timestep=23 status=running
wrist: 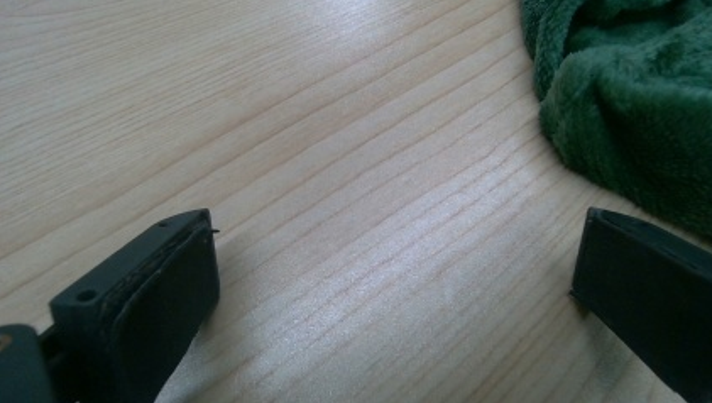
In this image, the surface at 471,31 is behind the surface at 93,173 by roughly 2.6cm.
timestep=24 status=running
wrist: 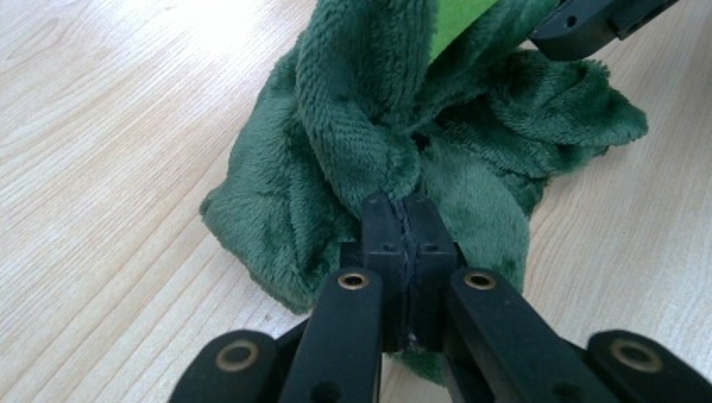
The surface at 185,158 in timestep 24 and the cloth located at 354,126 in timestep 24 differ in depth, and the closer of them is the cloth located at 354,126 in timestep 24.
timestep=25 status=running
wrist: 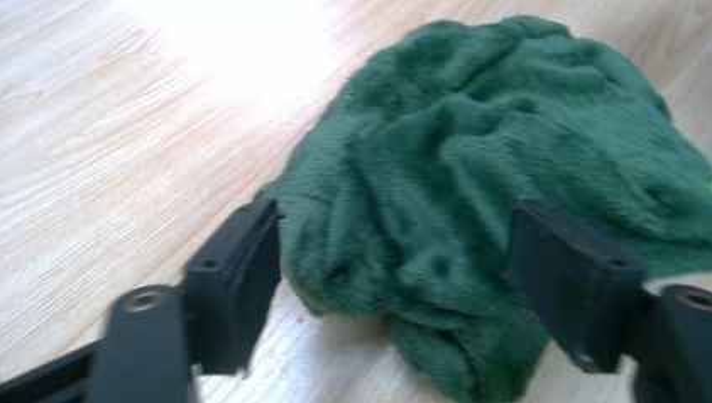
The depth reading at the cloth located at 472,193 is 12.1cm.
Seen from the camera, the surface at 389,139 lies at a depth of 12.9cm.
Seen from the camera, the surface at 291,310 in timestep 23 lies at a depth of 9.3cm.
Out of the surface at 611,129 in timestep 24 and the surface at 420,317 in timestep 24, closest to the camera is the surface at 420,317 in timestep 24.
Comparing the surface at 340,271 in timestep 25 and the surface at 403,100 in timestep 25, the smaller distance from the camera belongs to the surface at 340,271 in timestep 25.
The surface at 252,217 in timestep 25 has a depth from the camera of 8.5cm.
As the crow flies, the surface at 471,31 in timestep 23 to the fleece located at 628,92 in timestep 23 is 6.2cm.
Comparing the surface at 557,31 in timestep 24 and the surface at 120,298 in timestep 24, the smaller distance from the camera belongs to the surface at 557,31 in timestep 24.
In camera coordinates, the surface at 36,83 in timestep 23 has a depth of 12.9cm.
